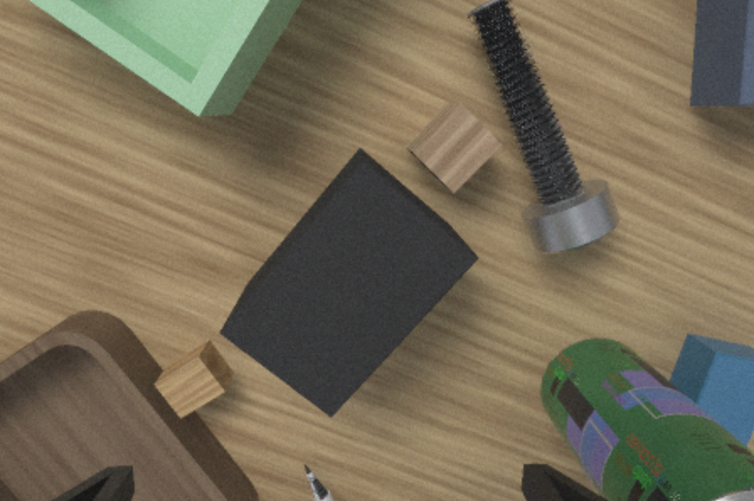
* **end effector tip to the can at <662, 456> distance:** 0.146 m
* **forward gripper travel left to the box at <347, 284>:** 0.115 m
* **up-down alignment to the block at <453, 145>, tool frame:** Up: 0.054 m
* **the bolt at <542, 143> vs the tray at <81, 436> closer to fingers:** The bolt
* **fingertip move to the point at <408, 41> (L/R, U/D, F/B):** Right: 0.035 m, up: 0.096 m, forward: 0.186 m
